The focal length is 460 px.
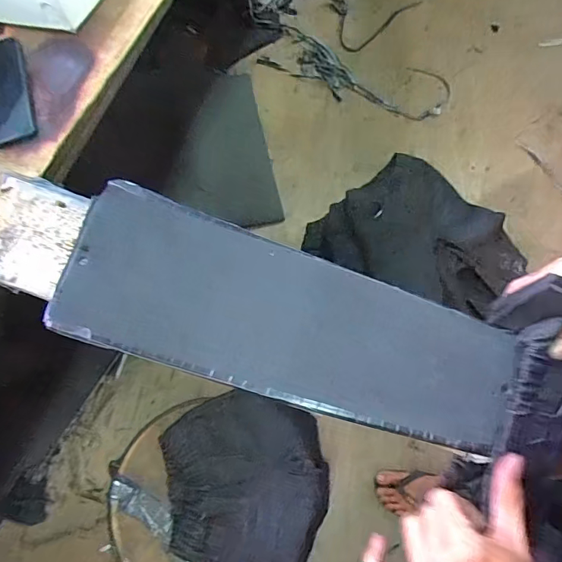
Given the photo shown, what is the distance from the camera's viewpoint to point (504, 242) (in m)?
1.217

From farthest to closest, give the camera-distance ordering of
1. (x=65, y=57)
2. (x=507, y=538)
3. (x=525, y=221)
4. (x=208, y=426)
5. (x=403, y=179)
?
(x=525, y=221) > (x=403, y=179) > (x=208, y=426) > (x=65, y=57) > (x=507, y=538)

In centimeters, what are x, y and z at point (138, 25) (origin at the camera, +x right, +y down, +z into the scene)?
(-19.0, -34.0, 61.4)

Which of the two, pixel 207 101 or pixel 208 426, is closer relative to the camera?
pixel 208 426

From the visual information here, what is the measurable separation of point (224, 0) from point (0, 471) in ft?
5.118

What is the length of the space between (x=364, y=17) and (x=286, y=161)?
2.115 feet

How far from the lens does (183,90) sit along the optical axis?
4.791 ft

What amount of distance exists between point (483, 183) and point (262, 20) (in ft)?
3.072

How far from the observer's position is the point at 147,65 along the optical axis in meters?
1.435

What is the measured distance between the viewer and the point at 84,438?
46.68 inches

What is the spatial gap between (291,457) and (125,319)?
0.495 metres

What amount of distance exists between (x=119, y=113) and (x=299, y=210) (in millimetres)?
596

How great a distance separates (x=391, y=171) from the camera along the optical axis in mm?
1152

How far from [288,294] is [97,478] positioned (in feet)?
3.218

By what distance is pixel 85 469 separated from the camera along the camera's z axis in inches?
45.92

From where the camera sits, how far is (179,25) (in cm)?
149.1

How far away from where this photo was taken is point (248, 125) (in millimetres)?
1486

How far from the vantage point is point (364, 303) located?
0.441m

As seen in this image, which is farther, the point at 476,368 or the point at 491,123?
the point at 491,123

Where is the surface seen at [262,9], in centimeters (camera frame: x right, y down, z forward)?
(-6.4, -96.7, 164.0)

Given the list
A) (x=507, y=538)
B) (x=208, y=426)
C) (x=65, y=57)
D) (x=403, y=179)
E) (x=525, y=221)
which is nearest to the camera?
(x=507, y=538)

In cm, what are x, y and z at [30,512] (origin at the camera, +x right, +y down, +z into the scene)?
(-61.3, 56.7, 112.9)

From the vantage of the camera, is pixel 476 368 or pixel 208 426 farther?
pixel 208 426
